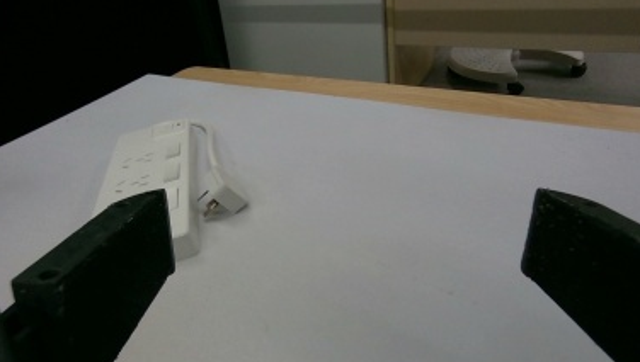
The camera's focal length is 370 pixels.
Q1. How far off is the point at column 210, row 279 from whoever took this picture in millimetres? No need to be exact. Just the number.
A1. 269

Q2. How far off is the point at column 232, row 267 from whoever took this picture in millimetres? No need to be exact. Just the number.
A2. 276

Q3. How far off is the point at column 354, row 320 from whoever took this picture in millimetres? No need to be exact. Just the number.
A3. 229

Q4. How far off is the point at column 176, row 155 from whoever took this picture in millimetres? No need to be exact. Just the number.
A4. 375

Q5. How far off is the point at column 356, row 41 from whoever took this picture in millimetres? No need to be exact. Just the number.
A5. 1550

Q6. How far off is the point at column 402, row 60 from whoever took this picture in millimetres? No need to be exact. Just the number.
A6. 1615

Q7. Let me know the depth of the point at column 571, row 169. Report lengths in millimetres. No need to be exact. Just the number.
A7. 313

